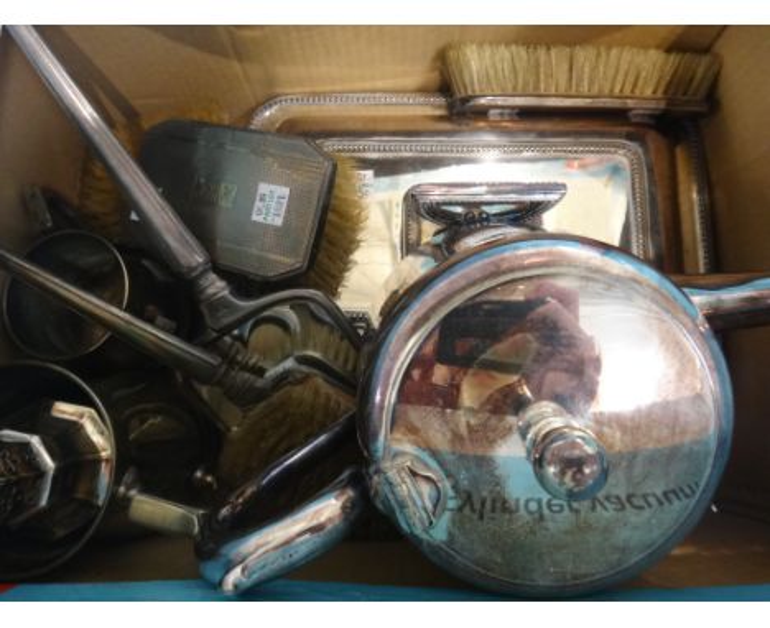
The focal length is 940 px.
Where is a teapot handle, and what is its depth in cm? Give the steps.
Location: (285, 538)
Opposite edges: (206, 579), (367, 494)
Apparent span = sqrt((367 - 206)^2 + (579 - 494)^2) = 182 px
Real span ≈ 6.5 cm
Depth = focal length * real span / apparent span = 940 * 6.5 / 182 = 33.6 cm
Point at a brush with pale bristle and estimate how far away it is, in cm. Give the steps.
Location: (576, 71)
Opposite edges: (445, 68), (714, 74)
Apparent span = sqrt((714 - 445)^2 + (74 - 68)^2) = 269 px
Real span ≈ 15.4 cm
Depth = focal length * real span / apparent span = 940 * 15.4 / 269 = 53.8 cm
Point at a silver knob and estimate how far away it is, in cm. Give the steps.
Location: (563, 452)
Opposite edges: (528, 406), (593, 495)
Apparent span = sqrt((593 - 528)^2 + (495 - 406)^2) = 110 px
Real span ≈ 3.7 cm
Depth = focal length * real span / apparent span = 940 * 3.7 / 110 = 31.6 cm
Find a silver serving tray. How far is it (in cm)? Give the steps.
Location: (484, 157)
Opposite edges: (250, 124), (701, 199)
Apparent span = sqrt((701 - 250)^2 + (199 - 124)^2) = 457 px
Real span ≈ 26.8 cm
Depth = focal length * real span / apparent span = 940 * 26.8 / 457 = 55.1 cm
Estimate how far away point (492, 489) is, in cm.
33.4
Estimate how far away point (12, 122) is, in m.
0.48
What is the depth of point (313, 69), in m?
0.55
